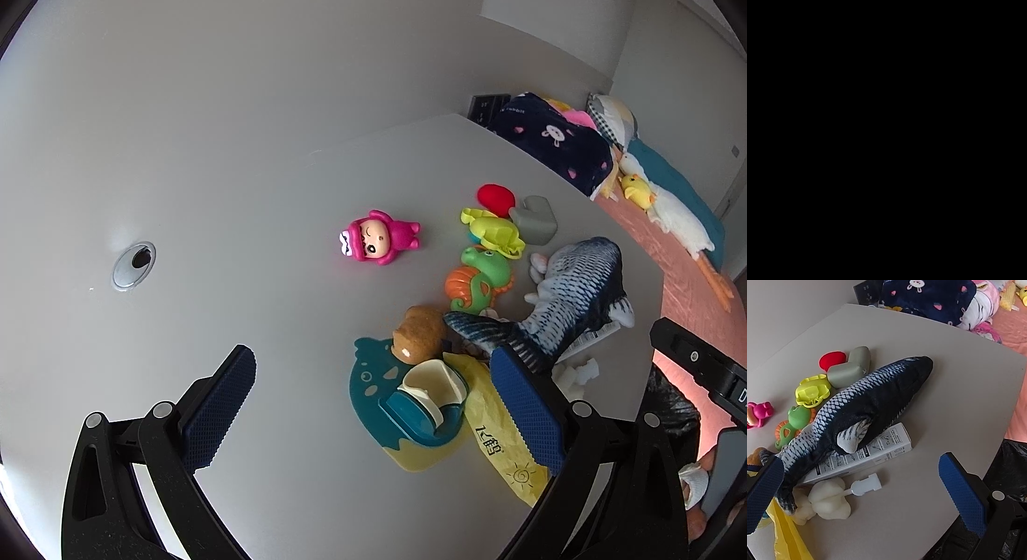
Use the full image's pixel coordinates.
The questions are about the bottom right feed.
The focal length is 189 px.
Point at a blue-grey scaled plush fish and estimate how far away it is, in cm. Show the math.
Pixel: (860, 406)
Edges: (827, 401), (866, 444)
Span in the image = sqrt((866 - 827)^2 + (444 - 401)^2) = 58 px
Actual span ≈ 5.7 cm
Distance = focal length * actual span / span in the image = 189 * 5.7 / 58 = 18.6 cm
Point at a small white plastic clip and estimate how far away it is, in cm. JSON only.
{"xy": [865, 484], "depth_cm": 18.1}
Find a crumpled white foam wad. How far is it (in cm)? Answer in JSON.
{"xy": [829, 500], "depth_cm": 16.7}
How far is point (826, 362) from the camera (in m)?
0.305
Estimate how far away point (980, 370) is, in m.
0.236
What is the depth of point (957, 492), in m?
0.077
